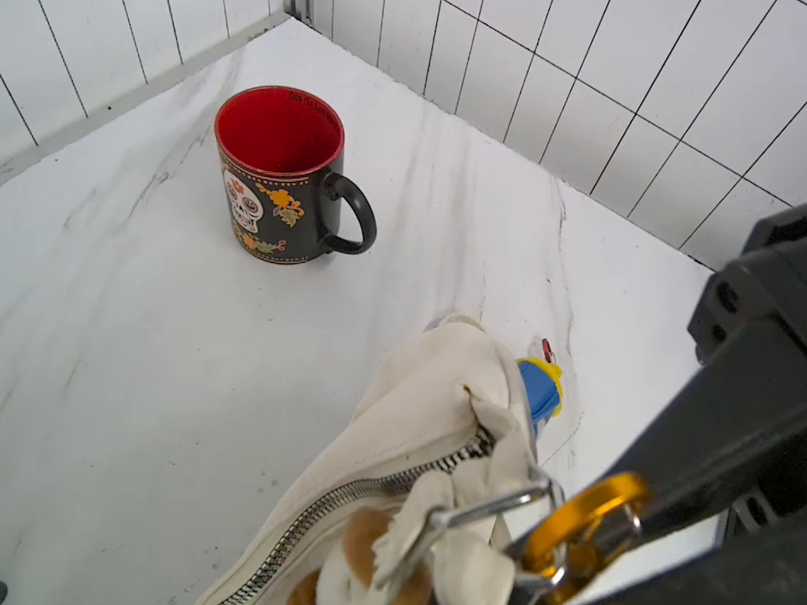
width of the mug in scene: 10 cm
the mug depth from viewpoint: 46 cm
